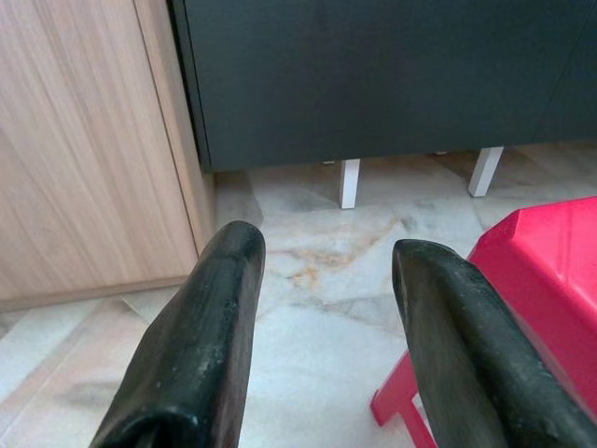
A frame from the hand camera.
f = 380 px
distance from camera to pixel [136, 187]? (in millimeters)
602 millimeters

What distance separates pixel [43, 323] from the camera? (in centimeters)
76.1 centimeters

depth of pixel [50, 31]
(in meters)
0.446 meters

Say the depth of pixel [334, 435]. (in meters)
0.615 meters

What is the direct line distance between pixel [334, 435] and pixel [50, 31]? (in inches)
27.1 inches

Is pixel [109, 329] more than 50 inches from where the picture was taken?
no

